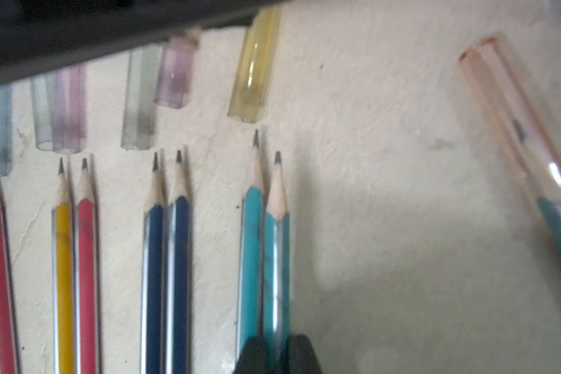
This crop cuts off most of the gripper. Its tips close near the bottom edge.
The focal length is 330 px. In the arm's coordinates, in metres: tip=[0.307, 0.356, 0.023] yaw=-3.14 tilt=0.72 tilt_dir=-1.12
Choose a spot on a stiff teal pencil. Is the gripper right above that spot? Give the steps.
Stiff teal pencil: at (276, 257)
Spot straight below the gripper: (288, 352)
Gap right in the picture ~ -0.002 m
Gap up in the picture ~ 0.027 m
Picture right, in the arm's axes = (cos(yaw), sin(yaw)) = (cos(-3.14), sin(-3.14)) = (-1.000, -0.002)
Picture up, in the arm's axes = (-sin(yaw), cos(yaw)) = (0.002, -1.000)
Move = gap right * picture right + gap up * picture up = -0.002 * (-1.000, -0.002) + 0.027 * (0.002, -1.000) = (0.002, -0.027) m
New position = tip + move = (0.307, 0.356) + (0.002, -0.027) = (0.309, 0.329) m
Length of the move = sqrt(0.002**2 + (-0.027)**2) = 0.027 m
Lined up (within 0.02 m)? 0.027 >= 0.02, so no
